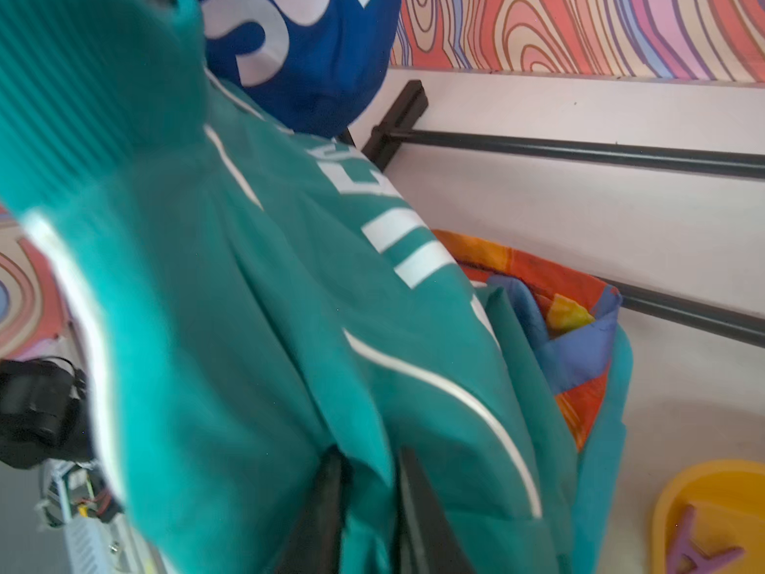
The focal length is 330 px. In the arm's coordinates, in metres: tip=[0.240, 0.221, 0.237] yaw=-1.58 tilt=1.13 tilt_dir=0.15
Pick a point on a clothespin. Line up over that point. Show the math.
Clothespin: pixel (683, 537)
Spot straight below the gripper: (369, 467)
Gap right in the picture ≈ 0.145 m
Gap up in the picture ≈ -0.011 m
Picture right, in the arm's axes = (cos(yaw), sin(yaw)) = (cos(-1.58), sin(-1.58)) = (-0.009, -1.000)
Picture up, in the arm's axes = (-sin(yaw), cos(yaw)) = (1.000, -0.009)
Move = gap right · picture right + gap up · picture up = 0.145 · (-0.009, -1.000) + (-0.011) · (1.000, -0.009) = (-0.012, -0.145) m
Goal = tip + move = (0.240, 0.221) + (-0.012, -0.145) = (0.228, 0.076) m
Length of the move = √((-0.012)² + (-0.145)²) = 0.145 m
Lined up before moving (within 0.02 m)? 0.145 ≥ 0.02, so no
